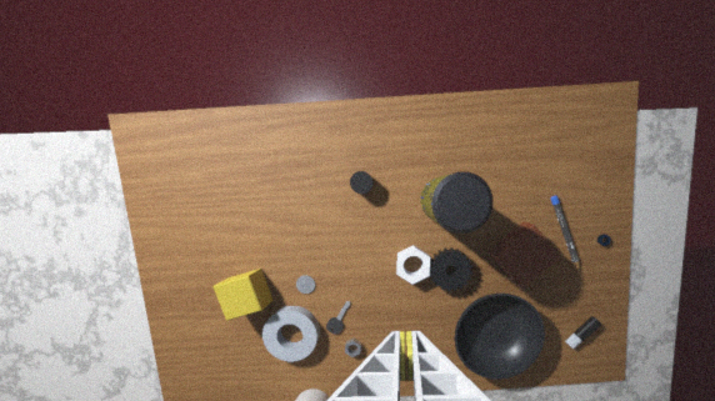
### Robot self-check: advance 43 cm in gripper direction; still short of the bowl at (499, 336)? Yes or no?
No

### side-to-side offset of the nut at (350, 351) from fingertips
(in centimetres)
Left 6.7 cm

### does the gripper's pointing line pass within 4 cm of the cap at (361, 183)
Yes or no?
No

### What is the projected distance from the fingertips to the gear at (454, 276) along the approach direction (centimetres)?
27.6 cm

### Is the can at (458, 201) on the gripper's right or left side?
Right

